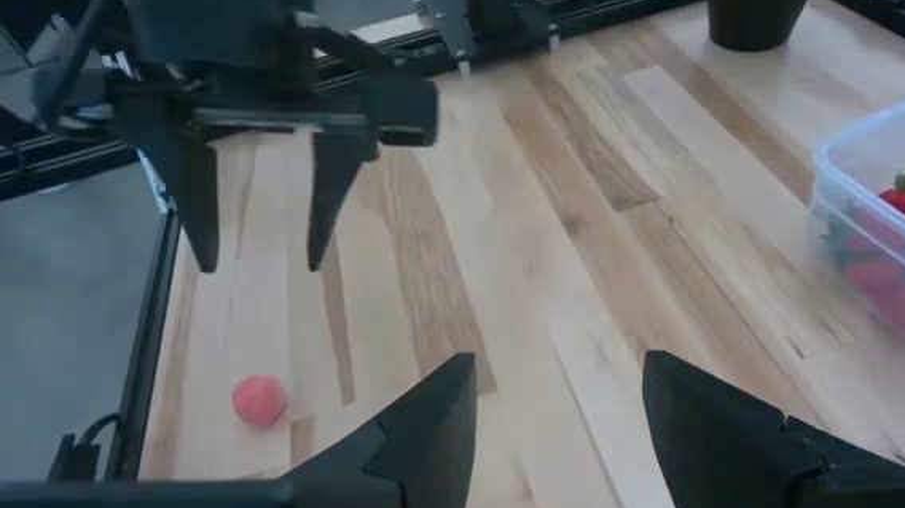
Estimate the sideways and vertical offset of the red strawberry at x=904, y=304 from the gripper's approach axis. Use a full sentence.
The in-plane displacement from the gripper axis to the red strawberry at x=904, y=304 amounts to 217 mm right and 62 mm down.

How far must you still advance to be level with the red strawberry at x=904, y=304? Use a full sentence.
The axial distance from the jaws to the red strawberry at x=904, y=304 is 179 mm.

